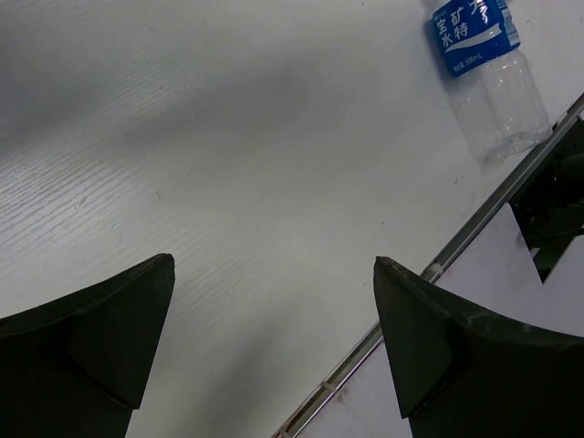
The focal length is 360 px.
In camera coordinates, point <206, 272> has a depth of 26.6 cm.
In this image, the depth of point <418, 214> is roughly 35.6 cm.
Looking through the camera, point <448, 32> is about 34.9 cm away.
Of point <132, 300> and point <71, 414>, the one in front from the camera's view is point <71, 414>.
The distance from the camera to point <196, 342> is 26.1 cm.
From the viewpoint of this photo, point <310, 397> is 29.8 cm away.
